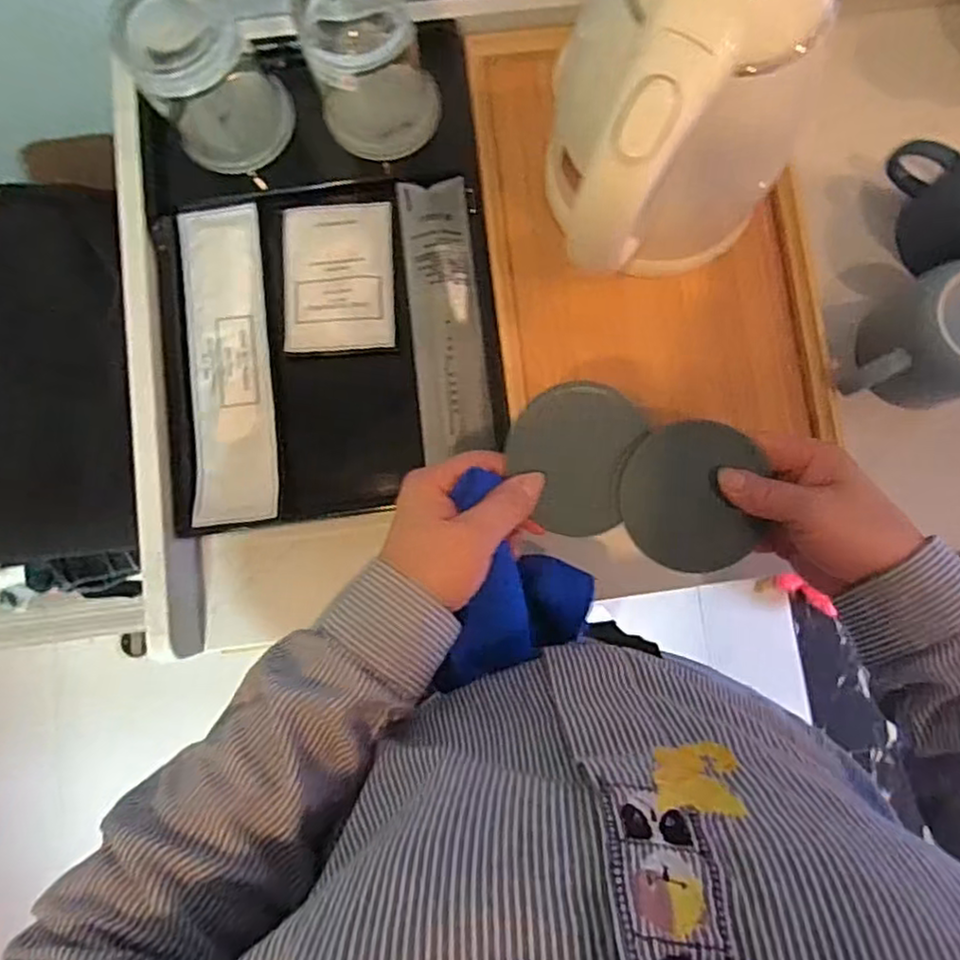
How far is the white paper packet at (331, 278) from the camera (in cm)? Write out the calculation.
Edge pixels: (339, 204), (339, 353)
True span ≈ 10.1 cm
Span in pixels = 353 - 204 = 149 px
Focal length ≈ 670 px
Depth = focal length · true span / span in pixels = 670 · 10.1 / 149 = 45.4 cm
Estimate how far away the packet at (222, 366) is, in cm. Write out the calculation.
Edge pixels: (224, 207), (238, 525)
True span ≈ 21.4 cm
Span in pixels = √((238 - 224)² + (525 - 207)²) = 318 px
Depth = focal length · true span / span in pixels = 670 · 21.4 / 318 = 45.1 cm
